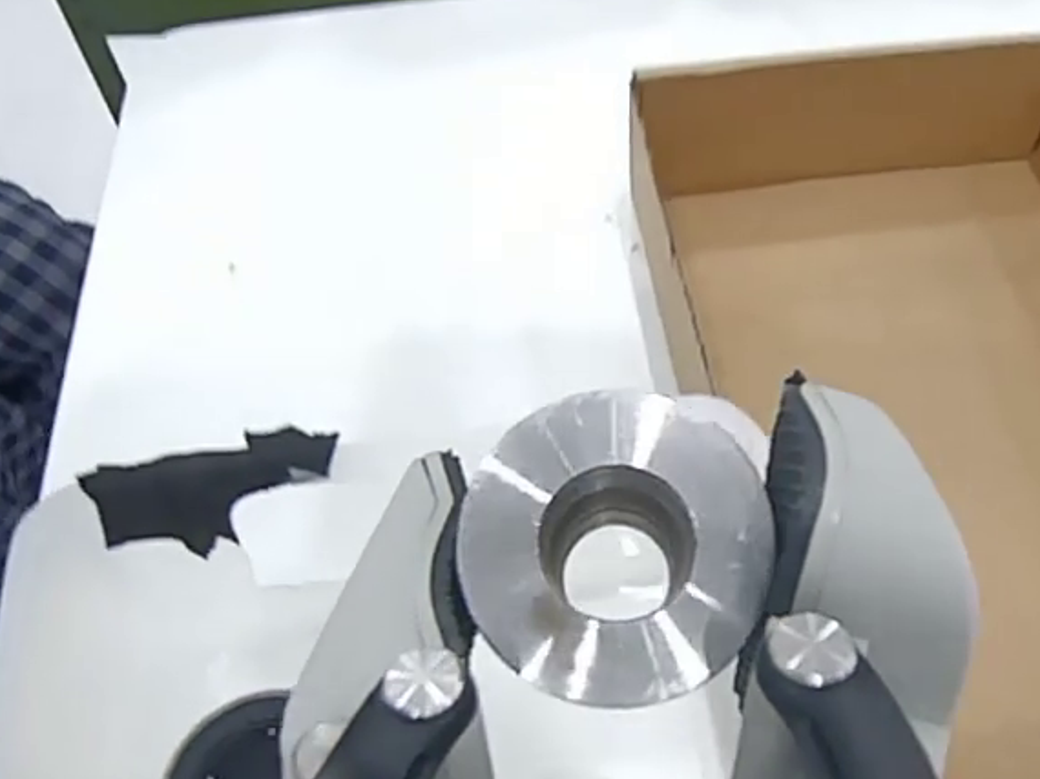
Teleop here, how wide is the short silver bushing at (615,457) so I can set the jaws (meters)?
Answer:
My estimate is 0.039 m.
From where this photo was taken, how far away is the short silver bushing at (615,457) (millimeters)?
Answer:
The short silver bushing at (615,457) sits about 113 mm away.
